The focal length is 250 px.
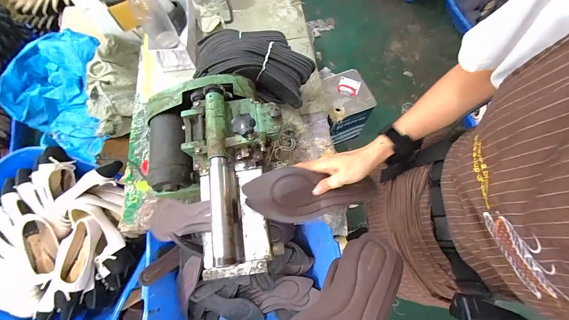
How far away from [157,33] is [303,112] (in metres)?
0.496

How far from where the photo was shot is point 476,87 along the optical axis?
0.358m

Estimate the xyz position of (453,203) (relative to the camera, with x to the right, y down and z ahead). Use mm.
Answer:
(232, 60, 338)

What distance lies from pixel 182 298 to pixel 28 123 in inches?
51.84

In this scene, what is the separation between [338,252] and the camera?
0.767 m

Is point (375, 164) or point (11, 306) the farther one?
point (11, 306)

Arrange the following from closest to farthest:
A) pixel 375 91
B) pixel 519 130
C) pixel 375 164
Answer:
pixel 519 130, pixel 375 164, pixel 375 91

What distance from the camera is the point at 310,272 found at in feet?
2.876

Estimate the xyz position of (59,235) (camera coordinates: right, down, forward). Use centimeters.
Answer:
(-74.2, 25.0, 81.6)

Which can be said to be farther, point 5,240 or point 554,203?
point 5,240

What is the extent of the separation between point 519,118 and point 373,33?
67.90 inches

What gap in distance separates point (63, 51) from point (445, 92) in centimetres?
152.1

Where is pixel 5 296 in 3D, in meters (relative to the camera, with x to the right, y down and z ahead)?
(-0.840, 0.411, 0.744)

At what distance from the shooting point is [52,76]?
1251 millimetres

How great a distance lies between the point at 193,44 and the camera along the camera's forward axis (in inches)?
32.53

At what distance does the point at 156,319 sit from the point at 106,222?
0.336 meters

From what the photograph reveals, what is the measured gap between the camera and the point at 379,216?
0.564m

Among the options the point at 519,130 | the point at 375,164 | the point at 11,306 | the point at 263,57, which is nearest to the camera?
the point at 519,130

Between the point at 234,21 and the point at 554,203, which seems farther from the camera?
the point at 234,21

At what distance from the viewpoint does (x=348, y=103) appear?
3.772ft

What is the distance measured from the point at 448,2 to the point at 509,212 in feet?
6.527

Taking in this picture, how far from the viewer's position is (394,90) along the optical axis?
61.33 inches

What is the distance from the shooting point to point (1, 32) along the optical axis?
148.8 centimetres
